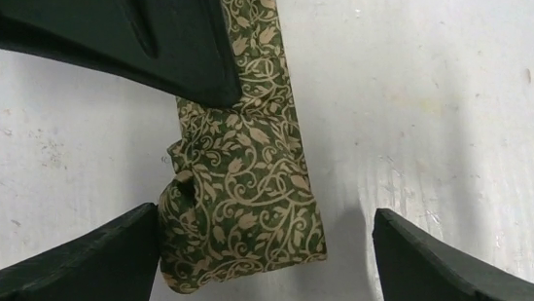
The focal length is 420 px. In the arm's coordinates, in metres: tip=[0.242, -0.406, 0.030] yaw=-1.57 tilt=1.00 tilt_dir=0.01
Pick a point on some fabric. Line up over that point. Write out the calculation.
Fabric: at (241, 221)
Spot straight below the gripper: (266, 215)
Error right in the image ≈ -0.006 m
Error up in the image ≈ -0.002 m
Image right, in the arm's axes = (cos(yaw), sin(yaw)) = (cos(-1.57), sin(-1.57)) = (0.001, -1.000)
Image up, in the arm's axes = (-sin(yaw), cos(yaw)) = (1.000, 0.001)
Move = error right * image right + error up * image up = -0.006 * (0.001, -1.000) + (-0.002) * (1.000, 0.001) = (-0.002, 0.006) m
Target = tip + move = (0.242, -0.406) + (-0.002, 0.006) = (0.240, -0.400) m
Distance to move = sqrt((-0.002)^2 + 0.006^2) = 0.006 m
Lined up before moving (within 0.02 m)? 0.006 < 0.02, so yes
